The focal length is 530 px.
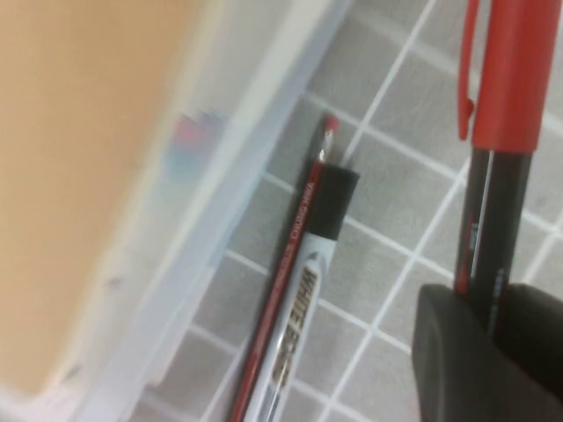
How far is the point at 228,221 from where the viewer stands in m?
0.247

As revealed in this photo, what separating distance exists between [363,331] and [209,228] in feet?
0.305

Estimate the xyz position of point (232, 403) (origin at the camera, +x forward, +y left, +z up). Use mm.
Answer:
(73, 6, -26)

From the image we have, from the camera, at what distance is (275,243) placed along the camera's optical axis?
0.256m

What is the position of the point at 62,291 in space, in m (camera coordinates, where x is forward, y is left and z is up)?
(0.256, 0.102, -0.036)

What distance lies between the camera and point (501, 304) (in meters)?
0.116

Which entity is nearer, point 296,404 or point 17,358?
point 296,404

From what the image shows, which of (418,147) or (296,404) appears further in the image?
(418,147)

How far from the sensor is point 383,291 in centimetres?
25.6

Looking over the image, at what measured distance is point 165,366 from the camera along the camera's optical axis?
26.2cm

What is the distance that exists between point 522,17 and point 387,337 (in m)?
0.177

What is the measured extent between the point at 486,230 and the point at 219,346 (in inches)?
6.91

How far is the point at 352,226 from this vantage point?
25.3 centimetres

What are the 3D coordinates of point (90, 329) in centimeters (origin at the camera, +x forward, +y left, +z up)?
(25.7, 8.8, -5.4)

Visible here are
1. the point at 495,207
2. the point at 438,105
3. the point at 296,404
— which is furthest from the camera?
the point at 438,105

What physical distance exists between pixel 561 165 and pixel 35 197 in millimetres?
243

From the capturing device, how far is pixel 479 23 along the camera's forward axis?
239 millimetres

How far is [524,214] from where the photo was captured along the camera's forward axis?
0.248 metres

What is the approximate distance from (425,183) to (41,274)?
18.7 cm

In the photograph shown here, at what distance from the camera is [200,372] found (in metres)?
0.265

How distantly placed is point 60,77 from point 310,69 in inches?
4.47

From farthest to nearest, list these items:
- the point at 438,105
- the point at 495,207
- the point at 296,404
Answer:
1. the point at 438,105
2. the point at 495,207
3. the point at 296,404

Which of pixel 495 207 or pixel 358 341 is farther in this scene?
pixel 358 341
